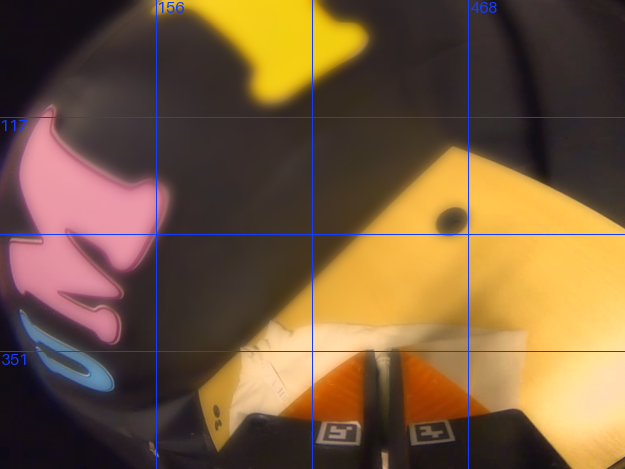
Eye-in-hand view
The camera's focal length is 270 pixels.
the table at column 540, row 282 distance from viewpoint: 0.215m.
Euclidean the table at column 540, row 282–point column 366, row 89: 0.375m.
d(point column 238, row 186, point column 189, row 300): 0.243m.
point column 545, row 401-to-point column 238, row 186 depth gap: 0.203m.
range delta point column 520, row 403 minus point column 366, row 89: -0.152m.
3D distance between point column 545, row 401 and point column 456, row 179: 0.428m.
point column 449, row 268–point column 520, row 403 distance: 0.241m.
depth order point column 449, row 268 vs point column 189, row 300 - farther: Point column 189, row 300.
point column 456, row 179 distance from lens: 0.400m.
